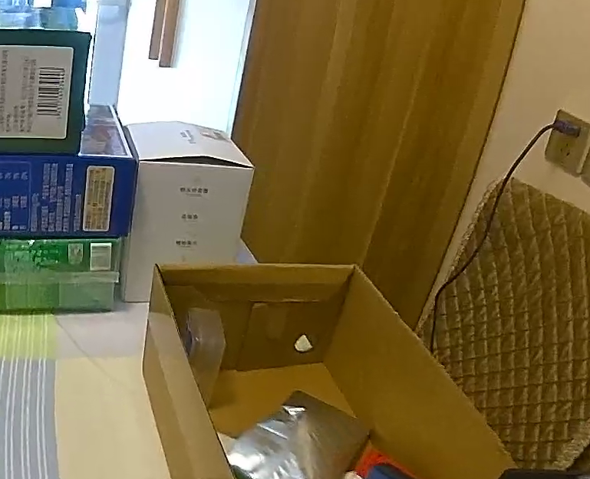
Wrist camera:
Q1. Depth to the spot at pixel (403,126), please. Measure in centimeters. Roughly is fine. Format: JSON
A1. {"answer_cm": 91}

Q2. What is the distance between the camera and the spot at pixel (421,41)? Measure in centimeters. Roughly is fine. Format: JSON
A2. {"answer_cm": 85}

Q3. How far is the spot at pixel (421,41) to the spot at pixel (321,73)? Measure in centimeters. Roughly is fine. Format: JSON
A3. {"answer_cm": 18}

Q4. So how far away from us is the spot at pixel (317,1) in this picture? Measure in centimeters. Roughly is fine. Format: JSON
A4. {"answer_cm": 75}

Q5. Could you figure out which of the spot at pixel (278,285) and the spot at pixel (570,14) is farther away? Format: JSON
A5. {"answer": "spot at pixel (570,14)"}

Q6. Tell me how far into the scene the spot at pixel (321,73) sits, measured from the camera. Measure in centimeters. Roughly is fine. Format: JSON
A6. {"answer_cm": 80}

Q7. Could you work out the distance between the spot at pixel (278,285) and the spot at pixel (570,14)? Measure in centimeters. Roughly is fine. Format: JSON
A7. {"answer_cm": 70}

